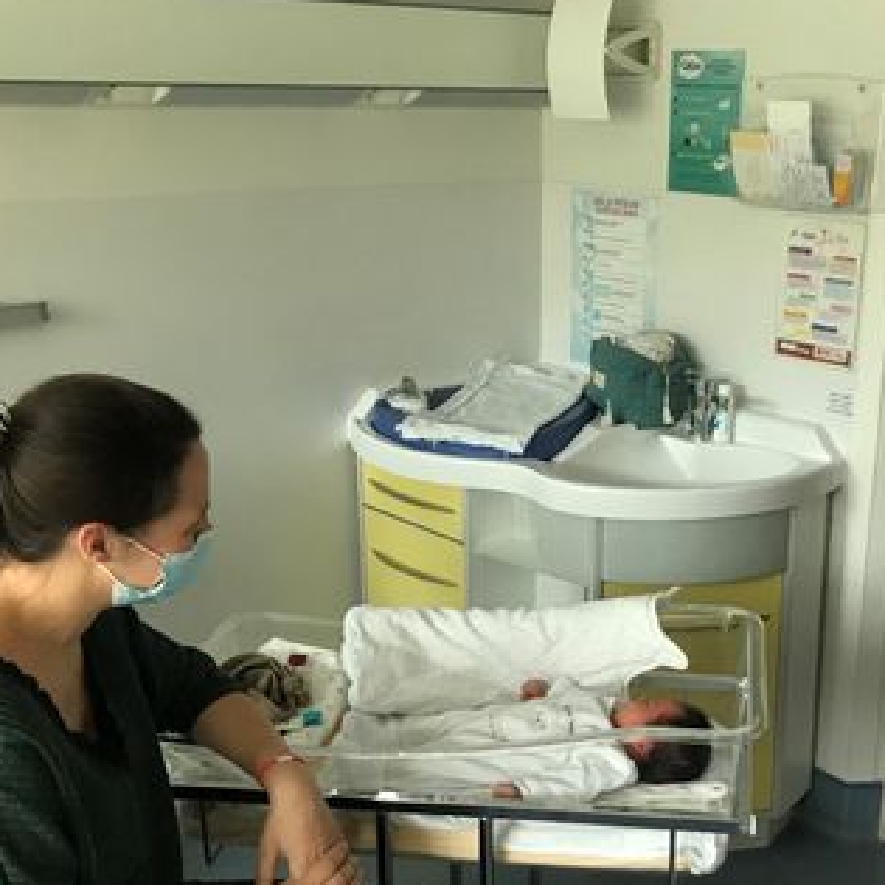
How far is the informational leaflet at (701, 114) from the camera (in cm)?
275.2
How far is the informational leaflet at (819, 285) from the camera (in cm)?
264.8
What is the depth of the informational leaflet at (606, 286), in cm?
303.7
